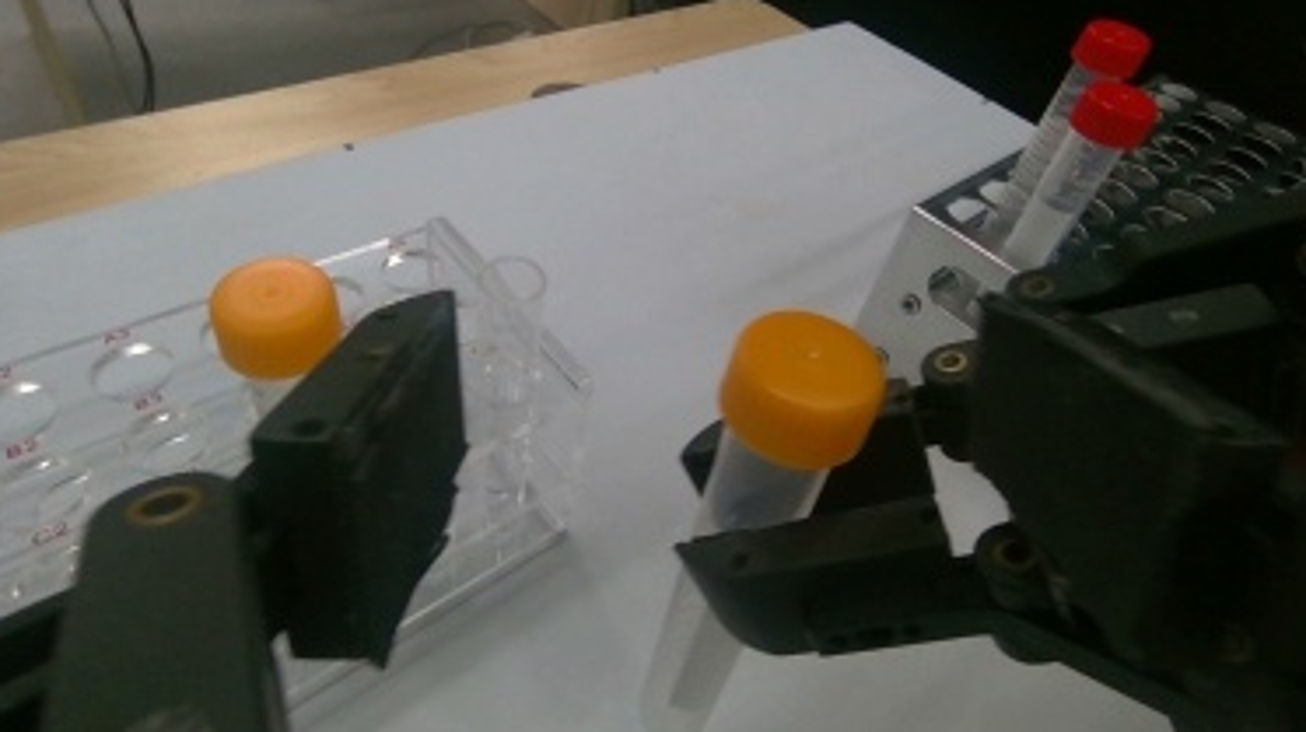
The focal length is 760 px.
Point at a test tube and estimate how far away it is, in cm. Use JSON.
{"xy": [1115, 117], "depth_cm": 21.5}
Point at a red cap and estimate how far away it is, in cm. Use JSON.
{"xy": [1115, 47], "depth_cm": 25.0}
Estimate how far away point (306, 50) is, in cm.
180.1
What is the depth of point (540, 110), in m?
0.42
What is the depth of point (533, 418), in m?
0.19
